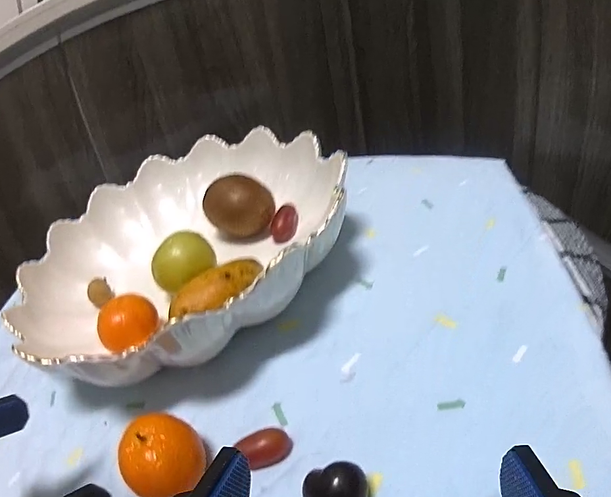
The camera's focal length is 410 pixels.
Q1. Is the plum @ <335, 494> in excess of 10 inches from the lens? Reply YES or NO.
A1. NO

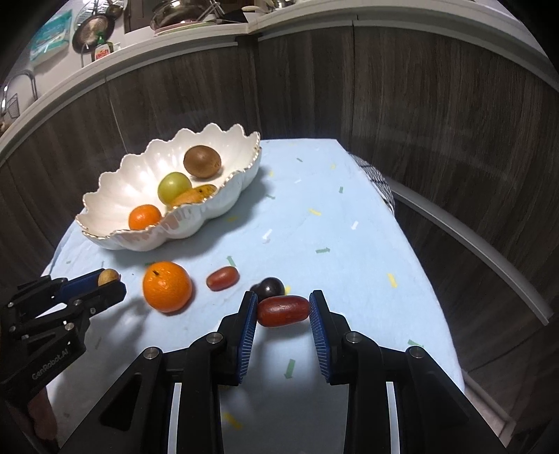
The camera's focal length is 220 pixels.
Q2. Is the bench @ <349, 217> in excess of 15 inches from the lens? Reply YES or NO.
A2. NO

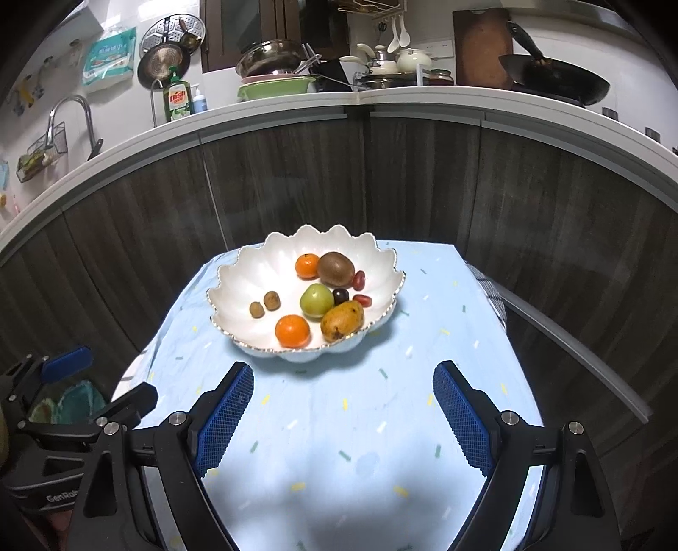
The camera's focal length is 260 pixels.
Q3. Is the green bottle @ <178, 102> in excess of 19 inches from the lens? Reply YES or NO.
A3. YES

